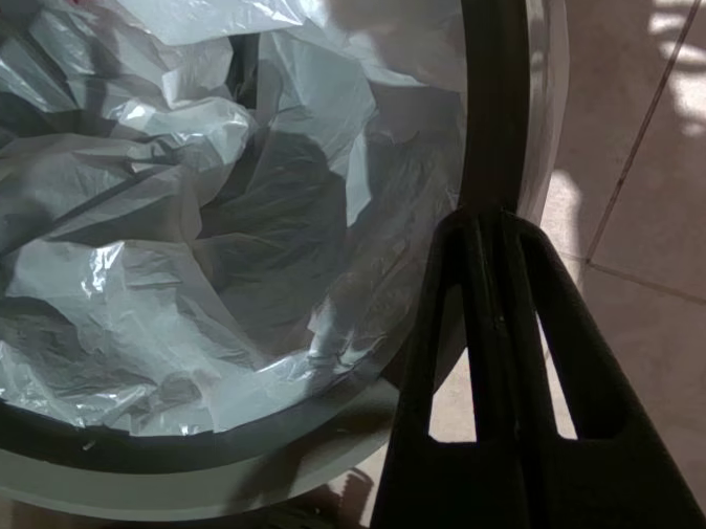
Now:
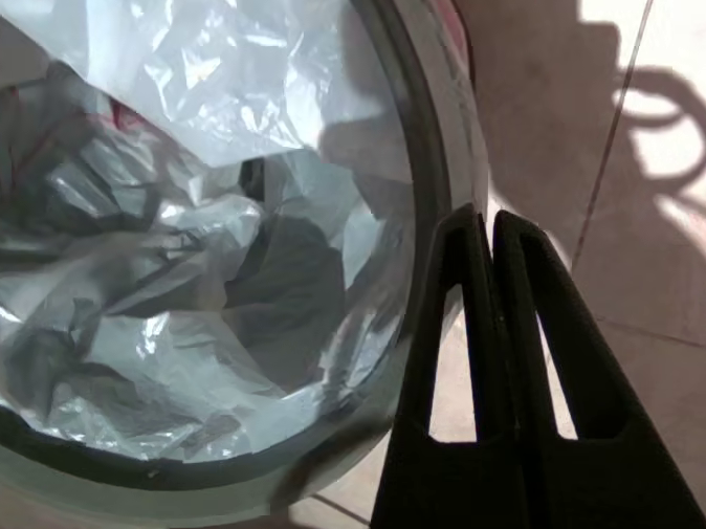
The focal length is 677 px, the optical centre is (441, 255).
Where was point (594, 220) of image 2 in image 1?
[638, 160]
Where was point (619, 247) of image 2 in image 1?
[662, 196]
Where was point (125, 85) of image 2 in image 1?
out of view
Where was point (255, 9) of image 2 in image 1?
out of view
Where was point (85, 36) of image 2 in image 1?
out of view
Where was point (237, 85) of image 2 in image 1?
out of view
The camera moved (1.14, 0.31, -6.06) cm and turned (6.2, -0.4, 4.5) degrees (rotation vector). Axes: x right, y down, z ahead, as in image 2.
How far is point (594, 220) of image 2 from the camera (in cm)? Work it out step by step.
In image 1: (638, 160)
Lens distortion: small
Corrected for the turn = (638, 160) rotated by (-6.2, 0.4, -4.5) degrees = (636, 219)
Parallax in x = 636 − 594 = 42 px
Pixels from centre = 636 − 441 = 195 px
Depth = (focal length × move right − pixels from centre × move ahead) ÷ parallax = (677 × 1.14 − 195 × (-6.06)) ÷ 42 = (771.78 − (-1181.7)) ÷ 42 = 1953.48 ÷ 42 = 46.5 cm
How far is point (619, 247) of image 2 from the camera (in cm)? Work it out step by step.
In image 1: (662, 196)
Lens distortion: small
Corrected for the turn = (662, 196) rotated by (-6.2, 0.4, -4.5) degrees = (664, 252)
Parallax in x = 664 − 619 = 45 px
Pixels from centre = 664 − 441 = 223 px
Depth = (focal length × move right − pixels from centre × move ahead) ÷ parallax = (677 × 1.14 − 223 × (-6.06)) ÷ 45 = (771.78 − (-1351.38)) ÷ 45 = 2123.16 ÷ 45 = 47.2 cm
